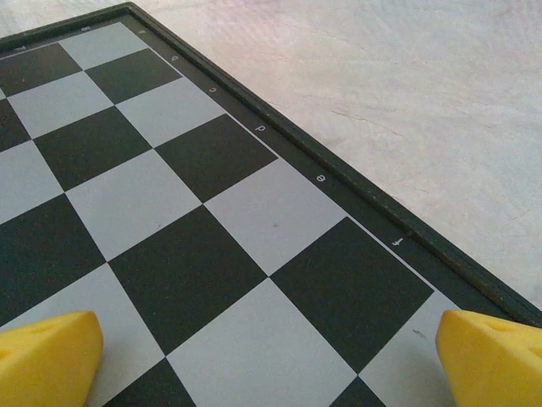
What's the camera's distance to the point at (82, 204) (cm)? 12.9 centimeters
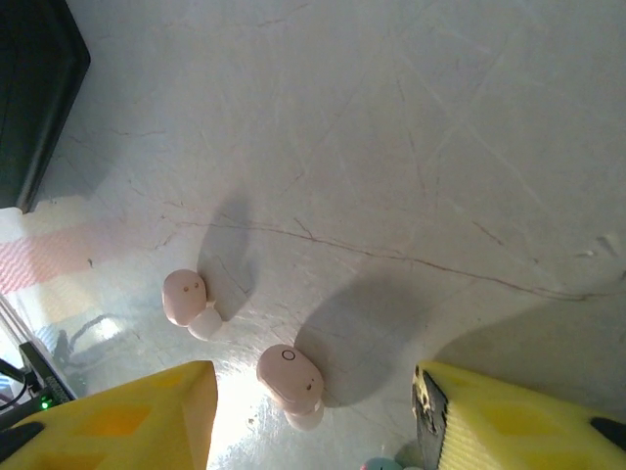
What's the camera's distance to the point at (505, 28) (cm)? 6.2 centimeters
